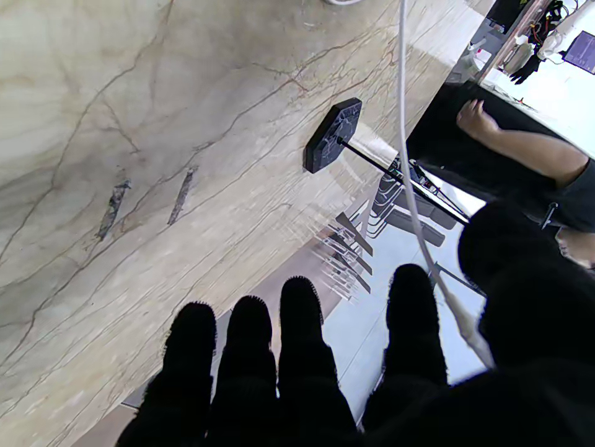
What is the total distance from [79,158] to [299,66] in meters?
0.168

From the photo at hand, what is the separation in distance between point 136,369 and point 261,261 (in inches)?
8.43

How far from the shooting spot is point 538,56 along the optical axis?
2093 millimetres

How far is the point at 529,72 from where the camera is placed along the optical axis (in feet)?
7.121

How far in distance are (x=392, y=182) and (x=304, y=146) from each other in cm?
87.8

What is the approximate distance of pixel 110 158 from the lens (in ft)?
0.554

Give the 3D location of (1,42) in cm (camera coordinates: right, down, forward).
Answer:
(-9.4, -5.7, 10.6)

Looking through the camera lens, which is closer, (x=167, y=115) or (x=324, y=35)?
(x=167, y=115)

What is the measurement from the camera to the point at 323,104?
1.100 feet

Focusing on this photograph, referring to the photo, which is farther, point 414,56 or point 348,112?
point 414,56

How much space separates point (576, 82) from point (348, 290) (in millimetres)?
3552

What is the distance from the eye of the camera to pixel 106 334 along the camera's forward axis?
280mm

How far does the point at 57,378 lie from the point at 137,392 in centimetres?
21.0

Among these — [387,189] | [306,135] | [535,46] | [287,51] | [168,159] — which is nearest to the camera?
[168,159]

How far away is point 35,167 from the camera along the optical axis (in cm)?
14.1

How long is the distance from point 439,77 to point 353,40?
21.05 inches

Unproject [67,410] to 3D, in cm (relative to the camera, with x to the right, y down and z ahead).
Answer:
(-21.1, 17.2, 31.0)

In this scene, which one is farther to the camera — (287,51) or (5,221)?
(287,51)

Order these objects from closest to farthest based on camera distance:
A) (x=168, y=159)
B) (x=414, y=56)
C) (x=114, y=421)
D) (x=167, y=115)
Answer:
(x=167, y=115)
(x=168, y=159)
(x=114, y=421)
(x=414, y=56)

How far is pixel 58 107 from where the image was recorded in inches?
5.25

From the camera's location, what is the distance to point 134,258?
24.3 centimetres

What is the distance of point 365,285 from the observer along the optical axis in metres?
0.824

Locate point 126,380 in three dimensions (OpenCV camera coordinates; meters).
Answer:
(-0.193, 0.178, 0.383)
